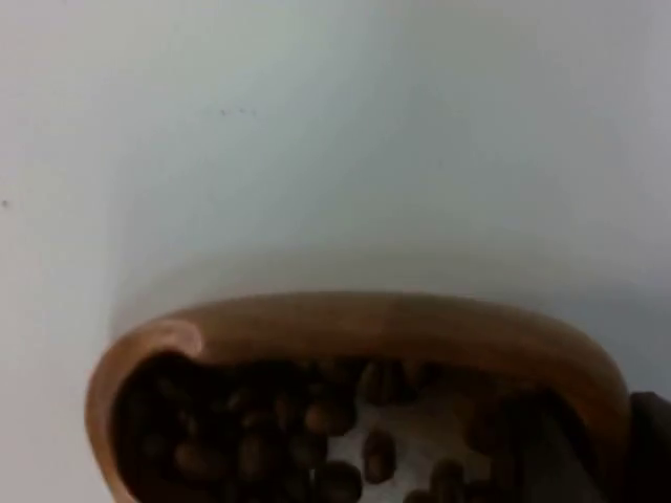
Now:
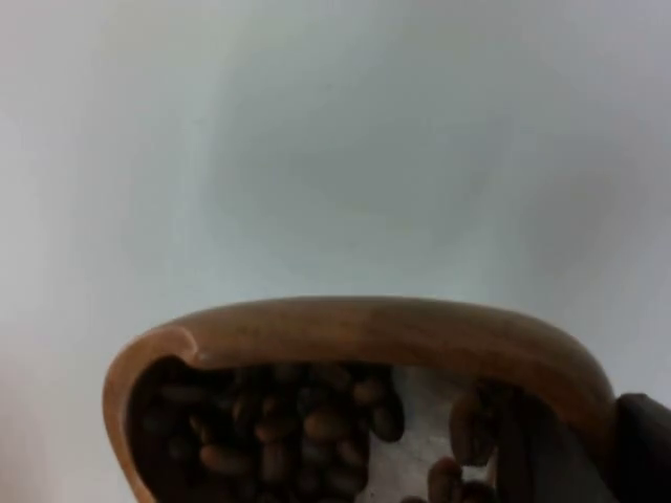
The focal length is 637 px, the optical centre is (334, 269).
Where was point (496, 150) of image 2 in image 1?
[519, 192]
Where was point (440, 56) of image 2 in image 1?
[398, 37]
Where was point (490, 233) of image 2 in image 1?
hidden
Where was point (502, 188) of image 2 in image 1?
[538, 256]
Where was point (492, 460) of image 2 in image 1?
moved
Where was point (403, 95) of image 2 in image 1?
[340, 117]
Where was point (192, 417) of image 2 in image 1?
moved
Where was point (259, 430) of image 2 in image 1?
moved
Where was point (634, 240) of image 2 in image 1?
out of view
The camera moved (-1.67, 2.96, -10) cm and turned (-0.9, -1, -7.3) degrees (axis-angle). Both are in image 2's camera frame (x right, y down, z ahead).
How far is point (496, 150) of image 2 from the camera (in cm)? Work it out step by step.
Match in image 1: (519, 192)
Lens distortion: small
Corrected for the turn = (519, 192) rotated by (0.9, 1, 7.3) degrees = (540, 206)
Disparity in y = 206 − 150 = 56 px
Pixels from centre = 206 − 269 = -63 px
Depth = (focal length × move down − pixels from centre × move ahead) / disparity = (637 × 2.96 − (-63) × (-10)) / 56 = (1885.52 − 630) / 56 = 1255.52 / 56 = 22.4 cm
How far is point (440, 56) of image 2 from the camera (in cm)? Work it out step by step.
Match in image 1: (398, 37)
Lens distortion: small
Corrected for the turn = (398, 37) rotated by (0.9, 1, 7.3) degrees = (439, 36)
Disparity in y = 36 − 56 = -20 px
Pixels from centre = 36 − 269 = -233 px
Depth = (focal length × move down − pixels from centre × move ahead) / disparity = (637 × 2.96 − (-233) × (-10)) / (-20) = (1885.52 − 2330) / (-20) = -444.48 / (-20) = 22.2 cm
